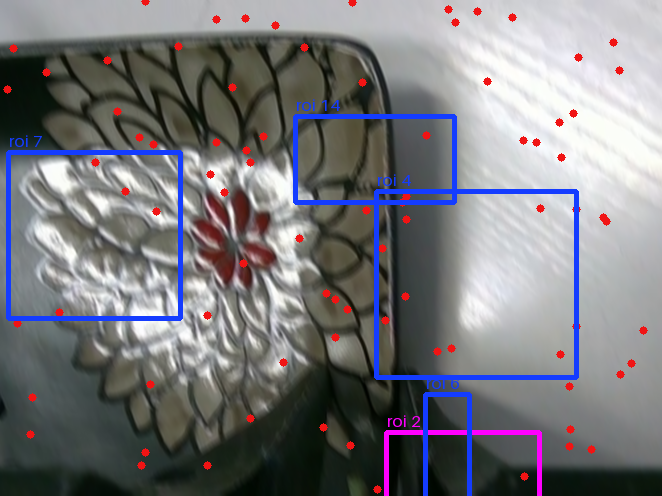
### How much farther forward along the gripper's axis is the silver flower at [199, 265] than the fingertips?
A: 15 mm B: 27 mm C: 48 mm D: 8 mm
B

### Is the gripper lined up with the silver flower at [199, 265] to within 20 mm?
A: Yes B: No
B

